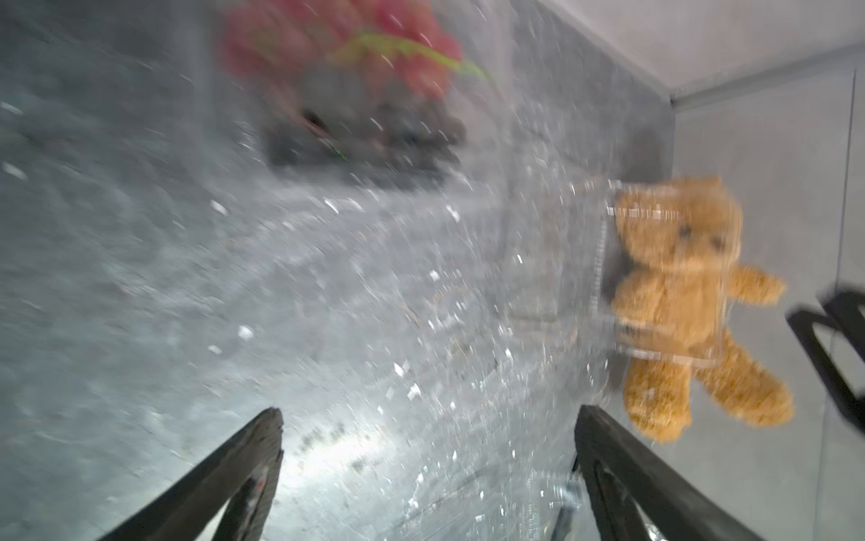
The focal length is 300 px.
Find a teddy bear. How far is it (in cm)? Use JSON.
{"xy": [677, 220], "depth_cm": 36.1}
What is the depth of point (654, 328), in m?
0.399
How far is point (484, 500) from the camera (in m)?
0.298
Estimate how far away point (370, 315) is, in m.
0.222
